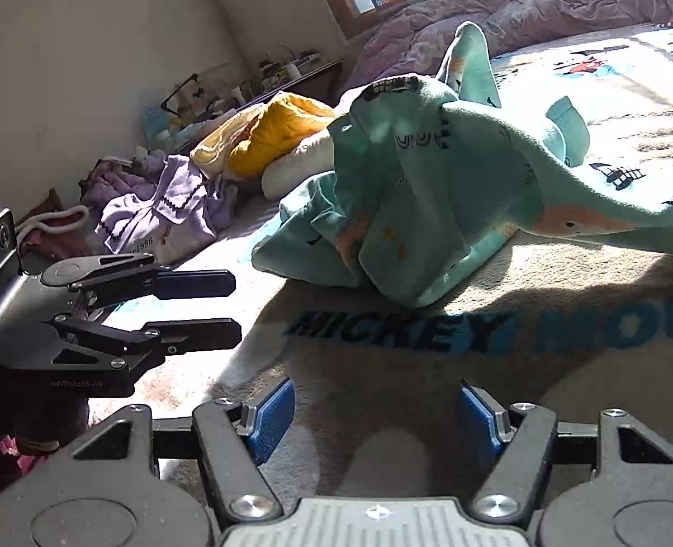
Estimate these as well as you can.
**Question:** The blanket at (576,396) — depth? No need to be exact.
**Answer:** Approx. 16 centimeters

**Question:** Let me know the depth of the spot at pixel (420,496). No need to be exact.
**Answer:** Approx. 16 centimeters

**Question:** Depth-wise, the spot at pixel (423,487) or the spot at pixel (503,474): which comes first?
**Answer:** The spot at pixel (503,474)

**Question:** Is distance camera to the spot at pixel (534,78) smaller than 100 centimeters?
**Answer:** Yes

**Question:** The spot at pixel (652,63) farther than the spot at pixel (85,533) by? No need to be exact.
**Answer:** Approx. 45 centimeters

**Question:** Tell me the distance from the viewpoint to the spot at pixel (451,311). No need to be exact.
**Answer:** Approx. 25 centimeters

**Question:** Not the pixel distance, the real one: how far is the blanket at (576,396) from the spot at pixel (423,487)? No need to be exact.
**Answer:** Approx. 8 centimeters

